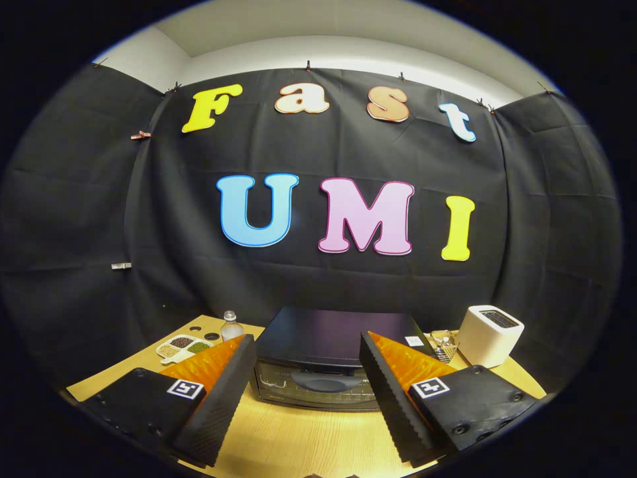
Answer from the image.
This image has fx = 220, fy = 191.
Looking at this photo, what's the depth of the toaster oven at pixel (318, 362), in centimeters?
Looks like 28.1 cm.
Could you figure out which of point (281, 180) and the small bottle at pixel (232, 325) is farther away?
Point (281, 180) is the more distant one.
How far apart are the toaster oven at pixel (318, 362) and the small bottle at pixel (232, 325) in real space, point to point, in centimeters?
roughly 26.4 cm
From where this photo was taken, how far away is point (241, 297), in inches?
Estimated at 30.8 in.
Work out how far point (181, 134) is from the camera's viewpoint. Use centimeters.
About 76.7 cm.
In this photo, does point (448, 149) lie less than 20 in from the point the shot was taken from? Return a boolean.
false
